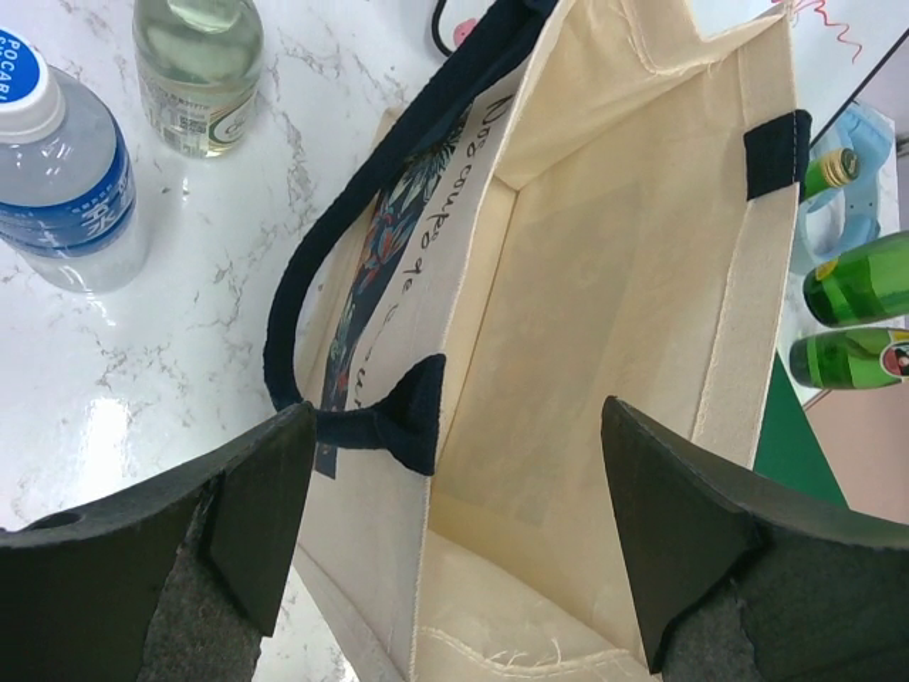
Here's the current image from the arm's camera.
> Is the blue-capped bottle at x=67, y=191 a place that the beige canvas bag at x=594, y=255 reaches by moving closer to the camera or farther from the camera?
closer
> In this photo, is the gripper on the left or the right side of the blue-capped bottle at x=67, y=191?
right
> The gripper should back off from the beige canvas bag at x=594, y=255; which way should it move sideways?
left
